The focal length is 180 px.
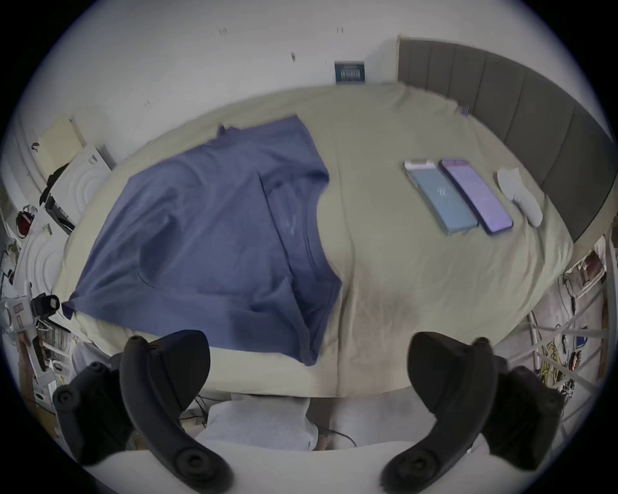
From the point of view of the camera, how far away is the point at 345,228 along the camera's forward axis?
20.6cm

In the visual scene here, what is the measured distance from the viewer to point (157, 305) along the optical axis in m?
0.182

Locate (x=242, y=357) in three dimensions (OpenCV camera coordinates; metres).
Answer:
(-0.065, 0.107, 0.148)

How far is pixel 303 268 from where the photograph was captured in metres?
0.188

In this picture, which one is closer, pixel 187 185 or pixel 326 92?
pixel 187 185

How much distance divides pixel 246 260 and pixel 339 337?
0.423ft

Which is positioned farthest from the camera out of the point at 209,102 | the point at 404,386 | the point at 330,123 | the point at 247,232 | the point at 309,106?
the point at 209,102

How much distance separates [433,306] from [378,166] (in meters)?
0.217

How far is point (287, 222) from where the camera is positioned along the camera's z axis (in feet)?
0.717

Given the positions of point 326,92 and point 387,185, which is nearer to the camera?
point 387,185

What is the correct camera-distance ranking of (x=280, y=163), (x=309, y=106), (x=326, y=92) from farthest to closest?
(x=326, y=92), (x=309, y=106), (x=280, y=163)

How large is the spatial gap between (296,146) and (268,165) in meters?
0.073

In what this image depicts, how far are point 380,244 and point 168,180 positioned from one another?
16.78 inches

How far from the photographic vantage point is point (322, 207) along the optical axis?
225 mm

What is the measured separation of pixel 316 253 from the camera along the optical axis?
193mm

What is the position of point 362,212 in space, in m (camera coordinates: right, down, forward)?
(0.065, -0.043, 0.216)

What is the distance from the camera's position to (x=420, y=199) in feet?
0.716

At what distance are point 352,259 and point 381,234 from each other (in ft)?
0.155

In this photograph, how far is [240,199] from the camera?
0.249 m

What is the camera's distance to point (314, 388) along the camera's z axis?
0.130 metres

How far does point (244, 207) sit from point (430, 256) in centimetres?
24.5

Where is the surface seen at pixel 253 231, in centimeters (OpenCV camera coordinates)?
(-6.9, -1.9, 22.0)

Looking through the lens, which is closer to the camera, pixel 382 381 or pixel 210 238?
pixel 382 381
